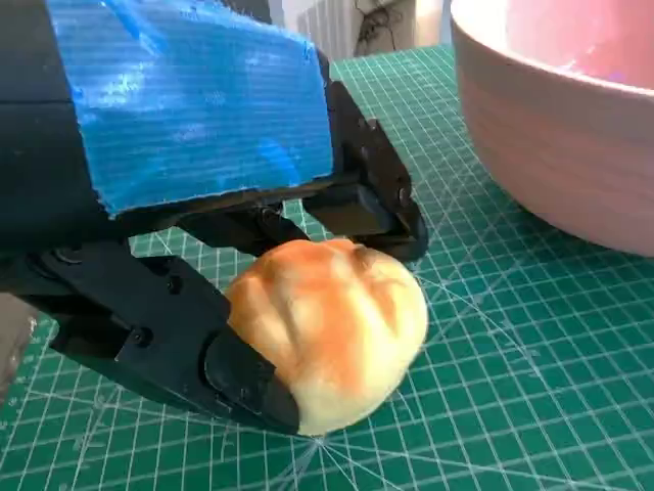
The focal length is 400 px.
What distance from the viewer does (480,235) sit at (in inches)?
8.08

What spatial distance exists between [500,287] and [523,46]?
0.146m

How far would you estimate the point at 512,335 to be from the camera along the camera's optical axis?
0.539 ft

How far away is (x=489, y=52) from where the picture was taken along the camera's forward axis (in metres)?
0.137

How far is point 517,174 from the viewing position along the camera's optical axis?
0.163 meters

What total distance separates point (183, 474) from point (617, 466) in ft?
0.471

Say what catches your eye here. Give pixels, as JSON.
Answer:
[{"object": "bun", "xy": [333, 338]}]

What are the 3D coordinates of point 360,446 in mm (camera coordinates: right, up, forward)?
(12, -69, 139)

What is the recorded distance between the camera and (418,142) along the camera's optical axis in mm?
273

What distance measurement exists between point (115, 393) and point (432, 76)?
33.0 centimetres

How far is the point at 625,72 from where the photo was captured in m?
0.233

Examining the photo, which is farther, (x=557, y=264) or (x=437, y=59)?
(x=437, y=59)

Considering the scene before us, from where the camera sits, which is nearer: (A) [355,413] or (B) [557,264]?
(A) [355,413]

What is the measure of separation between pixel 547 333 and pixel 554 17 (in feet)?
0.600

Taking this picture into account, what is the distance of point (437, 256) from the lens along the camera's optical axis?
0.650ft

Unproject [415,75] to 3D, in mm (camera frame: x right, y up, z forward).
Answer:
(79, 152, 351)

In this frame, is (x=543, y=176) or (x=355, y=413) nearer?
(x=355, y=413)

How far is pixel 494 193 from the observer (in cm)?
22.8
